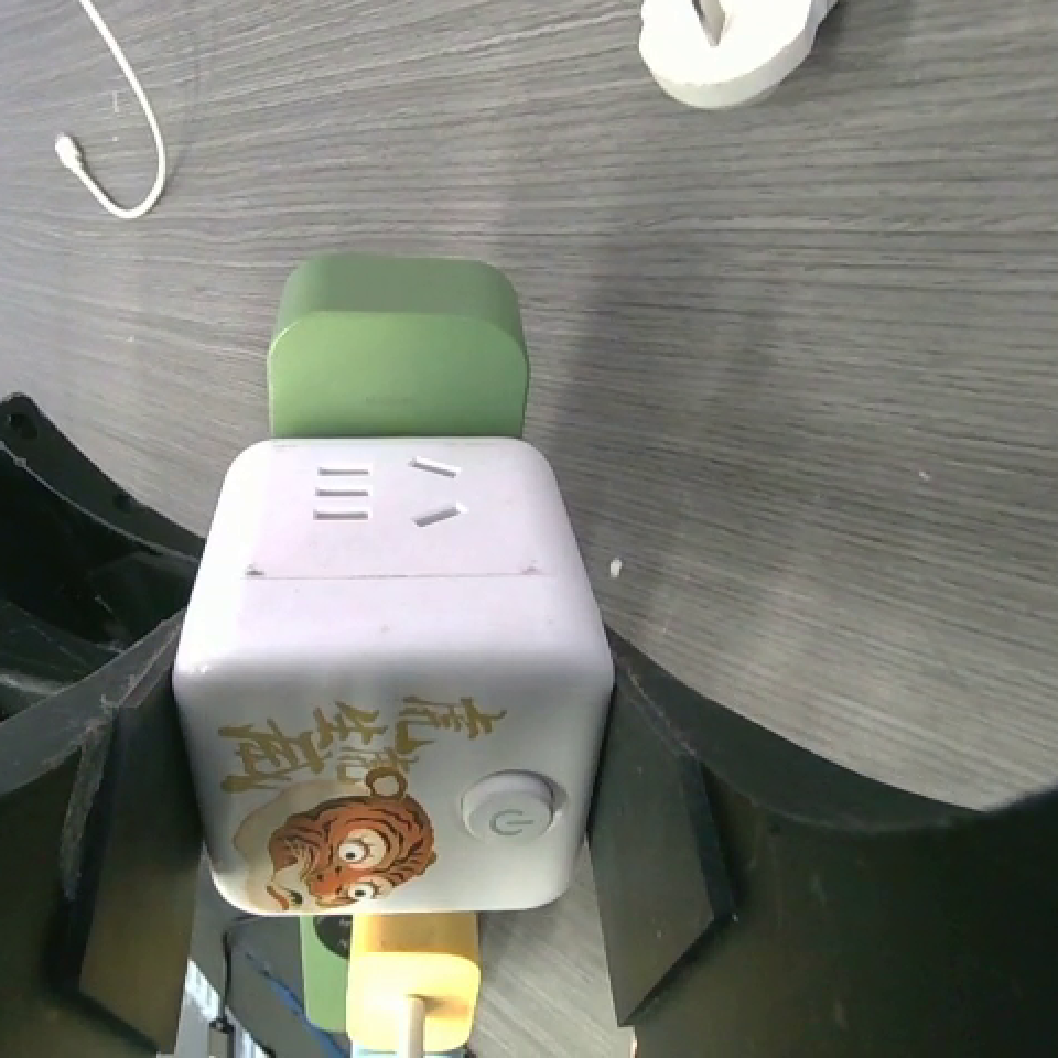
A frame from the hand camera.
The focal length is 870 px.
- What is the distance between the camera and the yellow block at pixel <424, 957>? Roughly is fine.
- approximately 18 cm
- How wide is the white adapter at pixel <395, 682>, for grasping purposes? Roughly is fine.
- approximately 5 cm
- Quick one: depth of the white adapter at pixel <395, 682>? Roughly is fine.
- approximately 10 cm
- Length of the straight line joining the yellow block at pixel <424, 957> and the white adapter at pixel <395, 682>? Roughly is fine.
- approximately 11 cm
